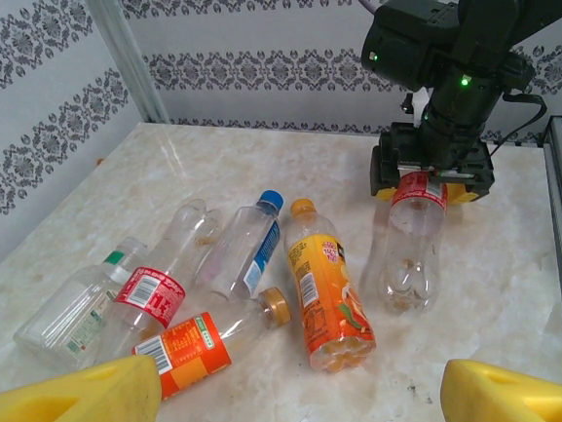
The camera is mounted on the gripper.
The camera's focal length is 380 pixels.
<question>Shifting the green-capped bottle at (x=76, y=311) which way, right or left in the camera view, would widen the horizontal gap between it and the orange bottle at (x=328, y=301)?</question>
<answer>Left</answer>
<question>Which way should the green-capped bottle at (x=76, y=311) slide to reach the nearer side edge of the photo, left or right?</question>
<answer>Left</answer>
<question>From the camera's view, which side of the red-labelled bottle at (x=153, y=293) should you push, right or left, to slide it toward the orange bottle at (x=328, y=301)?</question>
<answer>Left</answer>
<question>Should a stitched panorama frame go on the left or right edge to reveal more space on the red-labelled bottle at (x=153, y=293)'s side of the gripper?</question>
<answer>Left</answer>
